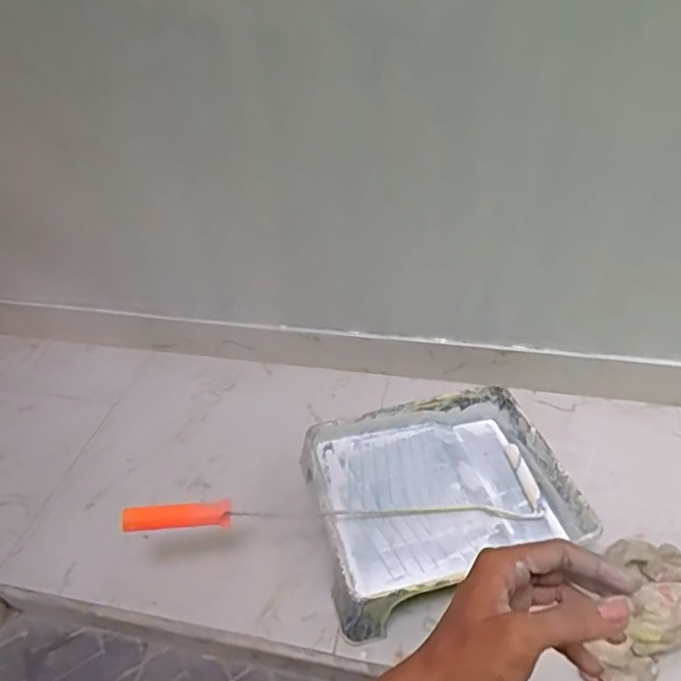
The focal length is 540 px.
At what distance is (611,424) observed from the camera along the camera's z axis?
909mm

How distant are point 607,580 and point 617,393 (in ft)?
2.245

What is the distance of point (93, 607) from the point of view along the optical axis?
763mm

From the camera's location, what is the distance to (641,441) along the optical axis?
0.884 metres

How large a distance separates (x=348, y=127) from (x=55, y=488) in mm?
763

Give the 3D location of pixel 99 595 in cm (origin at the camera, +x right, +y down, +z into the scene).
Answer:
(-33.2, 35.1, 76.3)

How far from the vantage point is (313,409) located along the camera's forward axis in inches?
38.51

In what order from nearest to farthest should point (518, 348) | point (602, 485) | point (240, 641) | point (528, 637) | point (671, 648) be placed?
1. point (528, 637)
2. point (671, 648)
3. point (240, 641)
4. point (602, 485)
5. point (518, 348)

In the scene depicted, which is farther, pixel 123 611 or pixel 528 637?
pixel 123 611

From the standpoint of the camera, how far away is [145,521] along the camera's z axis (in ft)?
2.235

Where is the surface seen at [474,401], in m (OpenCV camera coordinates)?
(0.224, 0.102, 0.914)

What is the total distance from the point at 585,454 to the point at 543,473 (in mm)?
95

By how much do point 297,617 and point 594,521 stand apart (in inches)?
15.94

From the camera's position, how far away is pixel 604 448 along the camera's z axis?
87.2 cm

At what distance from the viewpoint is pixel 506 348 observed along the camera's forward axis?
96.8 centimetres

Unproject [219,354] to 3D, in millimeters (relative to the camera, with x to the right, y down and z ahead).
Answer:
(-243, 28, 1085)

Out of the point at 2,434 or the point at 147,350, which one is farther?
the point at 147,350

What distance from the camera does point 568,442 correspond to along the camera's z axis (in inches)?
34.26

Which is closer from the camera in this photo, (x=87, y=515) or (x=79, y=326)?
(x=87, y=515)

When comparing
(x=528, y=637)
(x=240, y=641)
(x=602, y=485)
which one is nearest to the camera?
(x=528, y=637)

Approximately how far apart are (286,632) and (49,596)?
0.339 m

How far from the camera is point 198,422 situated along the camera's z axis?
3.258 ft

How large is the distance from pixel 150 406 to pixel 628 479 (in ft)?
2.675
